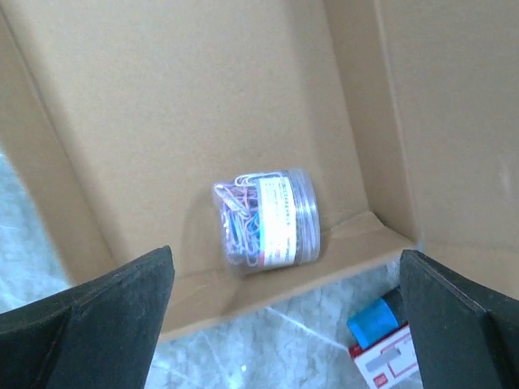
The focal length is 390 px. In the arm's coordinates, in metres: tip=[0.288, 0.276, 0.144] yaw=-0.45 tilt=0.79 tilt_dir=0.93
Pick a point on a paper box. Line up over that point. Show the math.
Paper box: pixel (183, 104)
Where the gripper would land: (267, 230)
Gap right in the image ≈ -0.048 m
Gap up in the image ≈ 0.074 m
Image right, in the arm's axes = (cos(yaw), sin(yaw)) = (cos(-0.45), sin(-0.45)) = (0.900, -0.435)
Image up, in the arm's axes = (-sin(yaw), cos(yaw)) = (0.435, 0.900)
Move = gap right × image right + gap up × image up = -0.048 × (0.900, -0.435) + 0.074 × (0.435, 0.900) = (-0.011, 0.087) m
New position = tip + move = (0.288, 0.276) + (-0.011, 0.087) = (0.277, 0.363) m
Distance to move = √((-0.011)² + 0.087²) = 0.088 m
Already lined up (within 0.02 m)? 0.088 ≥ 0.02, so no
